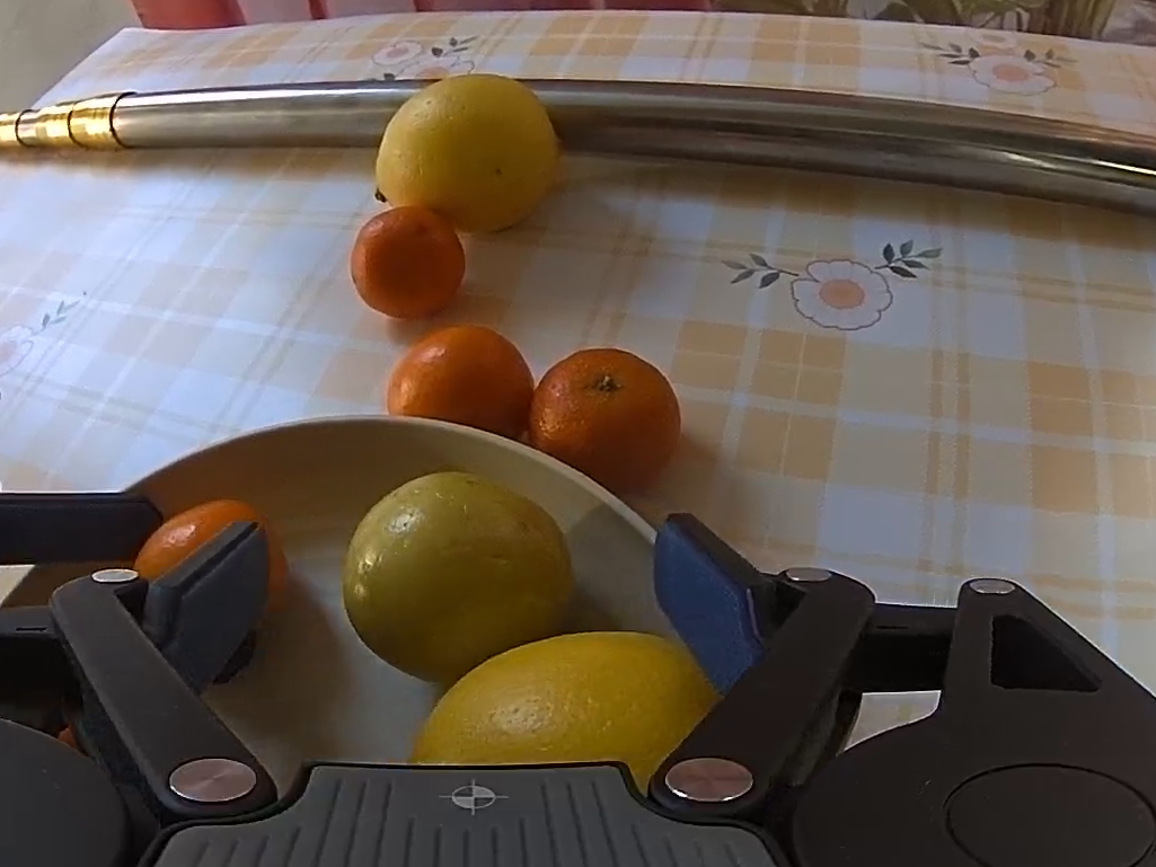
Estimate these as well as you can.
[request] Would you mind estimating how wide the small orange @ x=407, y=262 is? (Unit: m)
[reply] about 0.036 m
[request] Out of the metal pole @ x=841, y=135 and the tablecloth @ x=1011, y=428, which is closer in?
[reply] the tablecloth
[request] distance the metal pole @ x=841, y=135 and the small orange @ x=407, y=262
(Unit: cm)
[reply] about 15.0 cm
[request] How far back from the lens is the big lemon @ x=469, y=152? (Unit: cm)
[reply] about 26.0 cm
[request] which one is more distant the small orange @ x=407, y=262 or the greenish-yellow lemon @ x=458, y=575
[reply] the small orange
